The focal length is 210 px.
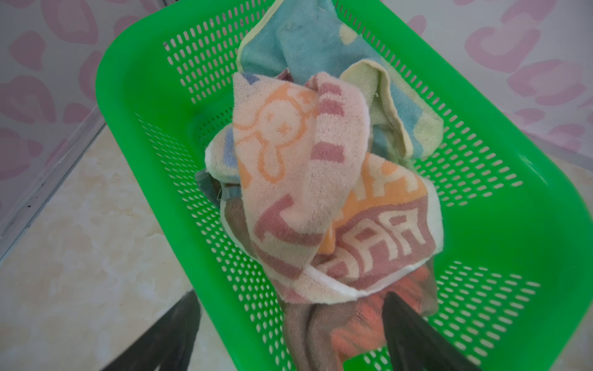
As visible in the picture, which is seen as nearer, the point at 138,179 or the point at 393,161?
the point at 138,179

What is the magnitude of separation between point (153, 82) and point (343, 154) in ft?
0.679

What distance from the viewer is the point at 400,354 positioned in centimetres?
8.1

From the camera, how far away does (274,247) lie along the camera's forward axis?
12.2 cm

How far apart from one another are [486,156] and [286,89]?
0.610 ft

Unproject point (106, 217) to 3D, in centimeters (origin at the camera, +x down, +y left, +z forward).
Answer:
(3.4, 20.5, 23.2)

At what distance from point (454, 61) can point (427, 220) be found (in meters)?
0.218

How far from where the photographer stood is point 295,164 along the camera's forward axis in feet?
0.421

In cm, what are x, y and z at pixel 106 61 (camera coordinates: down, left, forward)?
(-9.7, 15.4, 17.4)

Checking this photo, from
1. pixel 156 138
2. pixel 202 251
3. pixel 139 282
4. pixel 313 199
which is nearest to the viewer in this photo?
pixel 313 199

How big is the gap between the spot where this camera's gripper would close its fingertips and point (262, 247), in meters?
0.039

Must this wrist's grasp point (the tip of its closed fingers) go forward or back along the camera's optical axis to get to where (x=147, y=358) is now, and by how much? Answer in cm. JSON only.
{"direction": "back", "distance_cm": 3.2}

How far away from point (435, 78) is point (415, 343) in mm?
205

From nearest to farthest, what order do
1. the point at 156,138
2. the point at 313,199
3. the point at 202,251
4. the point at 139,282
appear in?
the point at 313,199 < the point at 202,251 < the point at 156,138 < the point at 139,282

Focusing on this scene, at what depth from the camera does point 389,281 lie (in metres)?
0.157

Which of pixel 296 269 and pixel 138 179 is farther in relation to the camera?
pixel 138 179

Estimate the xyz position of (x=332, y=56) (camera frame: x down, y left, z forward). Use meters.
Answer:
(-0.123, -0.044, 0.212)

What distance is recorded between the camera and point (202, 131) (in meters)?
0.261

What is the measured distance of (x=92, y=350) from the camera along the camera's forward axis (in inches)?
7.76

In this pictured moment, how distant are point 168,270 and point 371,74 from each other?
0.269 m

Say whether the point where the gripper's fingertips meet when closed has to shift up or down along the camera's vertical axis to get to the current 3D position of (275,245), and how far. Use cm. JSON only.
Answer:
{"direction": "up", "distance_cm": 1.8}

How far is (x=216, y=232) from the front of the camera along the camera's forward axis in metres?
0.168

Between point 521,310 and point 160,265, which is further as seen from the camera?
point 160,265

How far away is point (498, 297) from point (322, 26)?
270mm

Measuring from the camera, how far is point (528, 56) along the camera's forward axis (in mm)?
236

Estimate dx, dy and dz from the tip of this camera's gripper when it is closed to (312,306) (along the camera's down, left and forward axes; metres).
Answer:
(0.030, -0.017, 0.054)

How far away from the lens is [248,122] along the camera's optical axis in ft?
0.473
